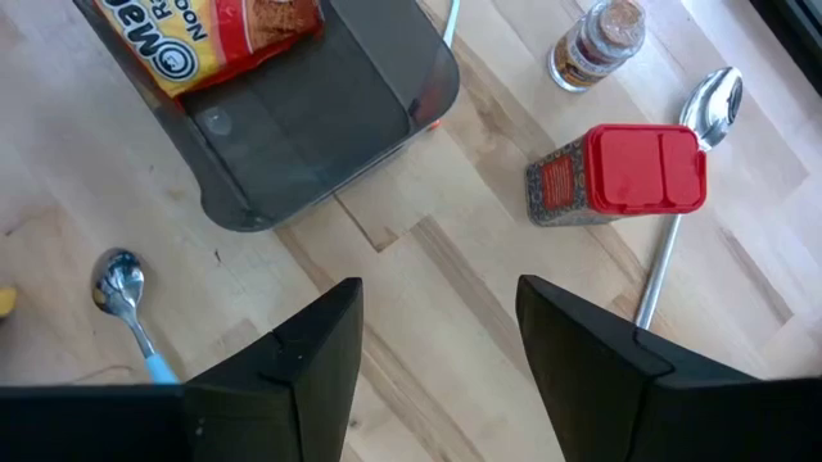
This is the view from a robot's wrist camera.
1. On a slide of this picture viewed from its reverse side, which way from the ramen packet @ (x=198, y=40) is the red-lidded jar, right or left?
left
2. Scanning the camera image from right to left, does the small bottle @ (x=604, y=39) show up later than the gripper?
no
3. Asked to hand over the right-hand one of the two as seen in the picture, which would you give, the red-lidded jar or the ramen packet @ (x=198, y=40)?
the red-lidded jar
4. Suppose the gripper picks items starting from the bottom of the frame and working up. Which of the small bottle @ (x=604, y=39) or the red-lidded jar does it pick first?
the red-lidded jar
